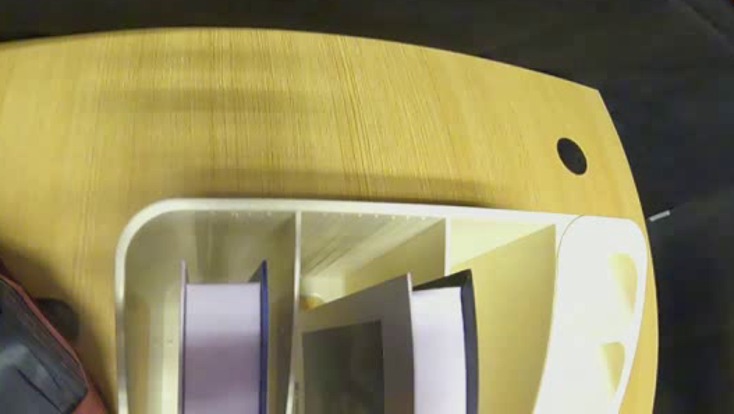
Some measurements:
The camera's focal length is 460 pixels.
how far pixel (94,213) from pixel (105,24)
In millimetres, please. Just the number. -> 236
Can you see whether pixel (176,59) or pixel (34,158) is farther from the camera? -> pixel (176,59)
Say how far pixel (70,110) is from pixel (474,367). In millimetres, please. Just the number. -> 445
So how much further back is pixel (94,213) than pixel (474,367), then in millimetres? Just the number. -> 180
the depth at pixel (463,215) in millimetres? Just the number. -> 258
